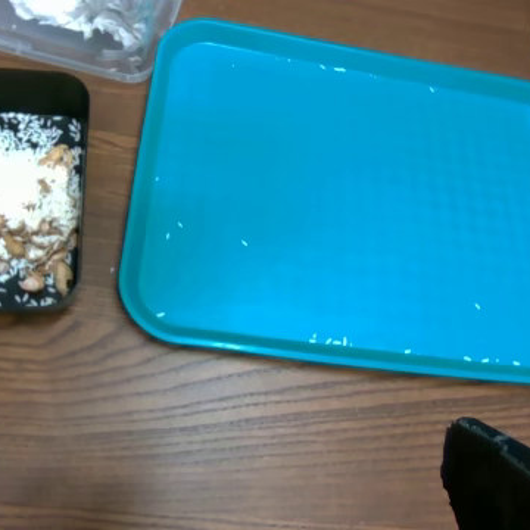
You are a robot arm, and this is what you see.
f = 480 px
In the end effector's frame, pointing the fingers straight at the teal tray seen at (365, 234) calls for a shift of 12.3 cm right and 7.8 cm down.
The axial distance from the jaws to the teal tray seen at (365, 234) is 29.7 cm.
